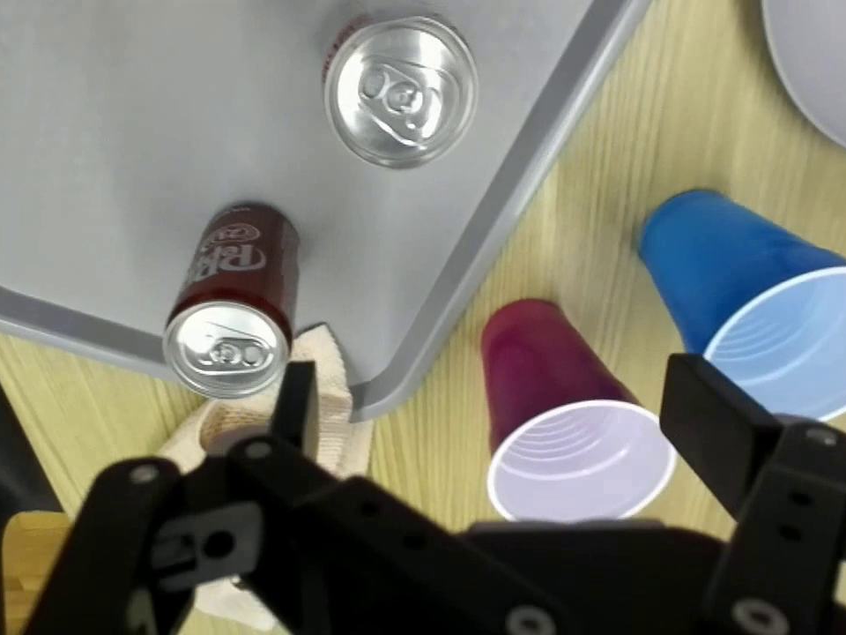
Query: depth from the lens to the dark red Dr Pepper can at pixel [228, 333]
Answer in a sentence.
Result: In camera coordinates, the dark red Dr Pepper can at pixel [228, 333] has a depth of 27.8 centimetres.
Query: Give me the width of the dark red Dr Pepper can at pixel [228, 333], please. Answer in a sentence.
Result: The breadth of the dark red Dr Pepper can at pixel [228, 333] is about 4.9 centimetres.
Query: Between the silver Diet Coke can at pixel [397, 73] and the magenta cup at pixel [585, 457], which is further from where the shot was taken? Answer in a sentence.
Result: In this photo, of the magenta cup at pixel [585, 457] and the silver Diet Coke can at pixel [397, 73], the more distant one is the magenta cup.
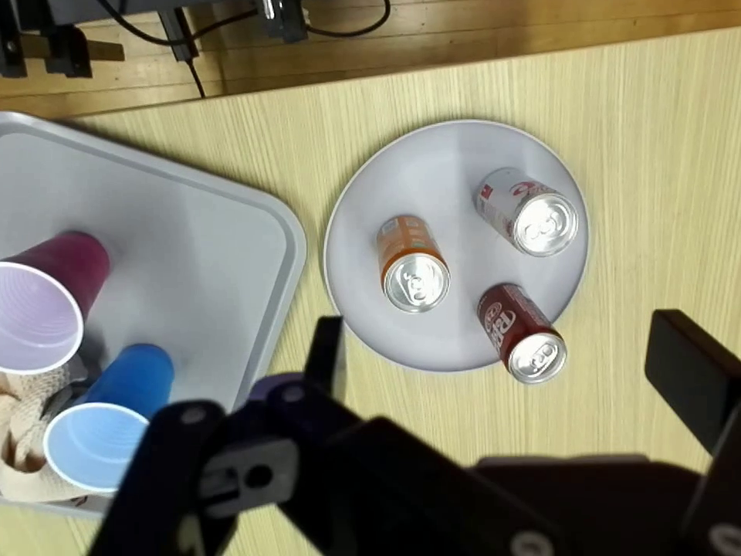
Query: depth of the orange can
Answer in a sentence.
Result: In camera coordinates, the orange can has a depth of 45.5 centimetres.
